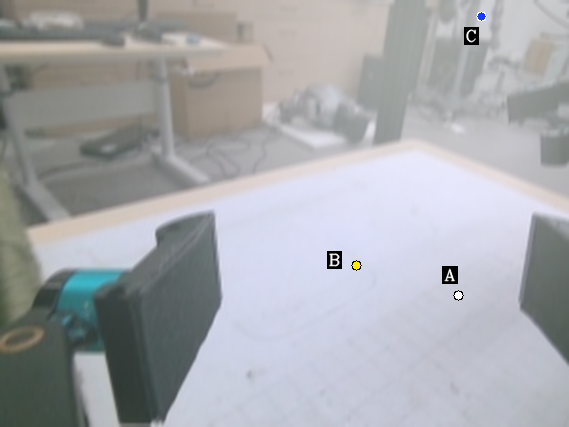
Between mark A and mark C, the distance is 4.1 m.
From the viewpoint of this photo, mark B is 0.4 m away.
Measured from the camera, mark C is 3.6 m away.
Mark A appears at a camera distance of 0.4 m.
